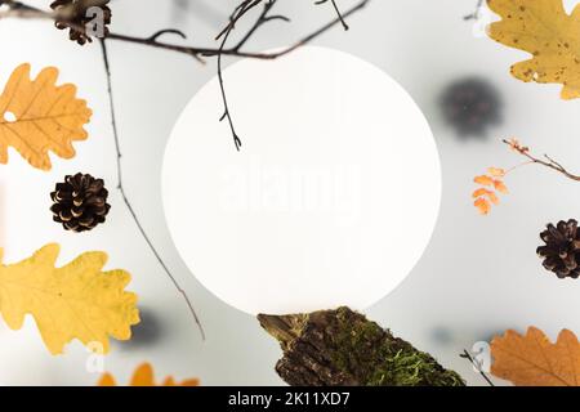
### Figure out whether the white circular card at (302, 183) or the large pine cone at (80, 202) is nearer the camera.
The white circular card.

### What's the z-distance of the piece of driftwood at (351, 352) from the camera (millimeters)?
Around 553 mm.

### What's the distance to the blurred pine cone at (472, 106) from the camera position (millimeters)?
Around 621 mm.

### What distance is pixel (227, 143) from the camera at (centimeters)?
Around 50.3 cm.

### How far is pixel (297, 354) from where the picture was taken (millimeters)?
Around 552 mm.

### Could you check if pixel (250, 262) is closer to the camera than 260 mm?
No.

